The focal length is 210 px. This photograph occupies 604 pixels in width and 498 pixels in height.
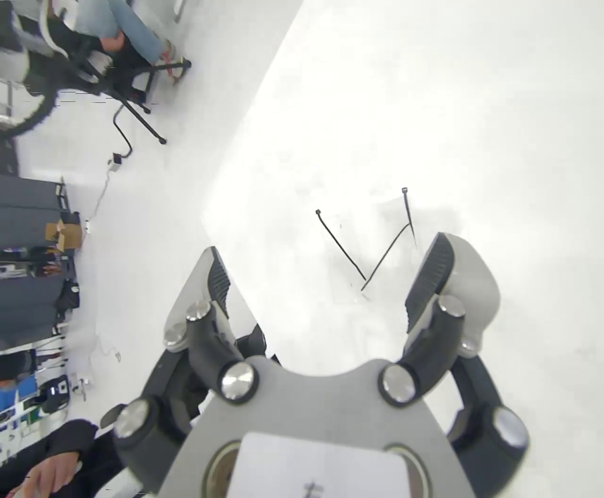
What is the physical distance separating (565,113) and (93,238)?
14.092 ft

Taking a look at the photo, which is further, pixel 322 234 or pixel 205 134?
pixel 205 134

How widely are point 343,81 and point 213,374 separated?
30.5cm

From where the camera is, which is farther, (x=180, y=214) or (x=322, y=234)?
(x=180, y=214)

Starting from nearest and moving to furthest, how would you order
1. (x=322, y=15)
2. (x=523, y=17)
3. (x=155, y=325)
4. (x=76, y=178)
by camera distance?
(x=523, y=17) → (x=322, y=15) → (x=155, y=325) → (x=76, y=178)

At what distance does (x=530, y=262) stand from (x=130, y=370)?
130.22 inches

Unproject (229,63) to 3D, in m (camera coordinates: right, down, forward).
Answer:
(-0.630, -1.167, 1.453)

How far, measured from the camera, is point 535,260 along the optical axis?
168mm

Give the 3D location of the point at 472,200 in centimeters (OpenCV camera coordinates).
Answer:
(13.7, -2.9, 18.9)

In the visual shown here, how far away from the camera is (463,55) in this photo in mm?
195

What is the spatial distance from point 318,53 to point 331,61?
2.5 cm

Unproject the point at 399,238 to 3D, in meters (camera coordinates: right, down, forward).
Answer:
(0.083, 0.006, 0.221)

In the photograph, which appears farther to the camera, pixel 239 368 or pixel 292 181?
pixel 292 181

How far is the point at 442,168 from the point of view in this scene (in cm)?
20.1

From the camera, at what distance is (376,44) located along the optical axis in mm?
236

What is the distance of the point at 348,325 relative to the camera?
24.9cm

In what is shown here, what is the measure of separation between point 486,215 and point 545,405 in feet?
0.508

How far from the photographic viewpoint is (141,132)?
2.158 meters

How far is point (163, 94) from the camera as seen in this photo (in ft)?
6.310

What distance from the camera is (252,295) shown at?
0.332 metres

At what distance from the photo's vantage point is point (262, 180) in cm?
32.3

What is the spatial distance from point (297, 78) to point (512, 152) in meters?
0.267

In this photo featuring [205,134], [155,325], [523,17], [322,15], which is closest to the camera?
[523,17]
